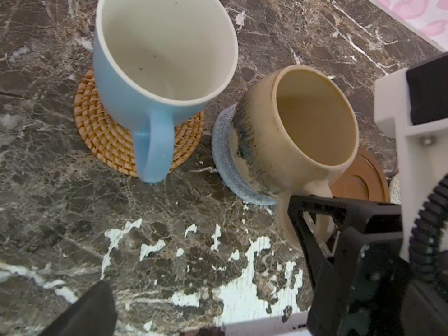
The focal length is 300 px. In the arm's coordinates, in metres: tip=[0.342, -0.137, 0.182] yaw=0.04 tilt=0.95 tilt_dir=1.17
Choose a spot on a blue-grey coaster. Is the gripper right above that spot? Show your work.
Blue-grey coaster: pixel (224, 155)
Going straight down, the gripper lands at: (137, 270)
Gap right in the image ~ 0.065 m
Gap up in the image ~ 0.089 m
Image right, in the arm's axes = (cos(yaw), sin(yaw)) = (cos(0.04), sin(0.04)) = (0.999, 0.040)
Image up, in the arm's axes = (-sin(yaw), cos(yaw)) = (-0.040, 0.999)
Move = gap right * image right + gap up * image up = 0.065 * (0.999, 0.040) + 0.089 * (-0.040, 0.999) = (0.061, 0.092) m
New position = tip + move = (0.342, -0.137) + (0.061, 0.092) = (0.403, -0.045) m
Length of the move = sqrt(0.061**2 + 0.092**2) = 0.110 m
Lined up (within 0.02 m)? 0.110 >= 0.02, so no
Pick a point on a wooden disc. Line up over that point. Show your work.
Wooden disc: pixel (363, 178)
Going straight down, the gripper lands at: (137, 270)
Gap right in the image ~ 0.251 m
Gap up in the image ~ 0.086 m
Image right, in the arm's axes = (cos(yaw), sin(yaw)) = (cos(0.04), sin(0.04)) = (0.999, 0.040)
Image up, in the arm's axes = (-sin(yaw), cos(yaw)) = (-0.040, 0.999)
Move = gap right * image right + gap up * image up = 0.251 * (0.999, 0.040) + 0.086 * (-0.040, 0.999) = (0.247, 0.096) m
New position = tip + move = (0.342, -0.137) + (0.247, 0.096) = (0.589, -0.041) m
Length of the move = sqrt(0.247**2 + 0.096**2) = 0.265 m
Lined up to begin with (within 0.02 m)? 0.265 >= 0.02, so no
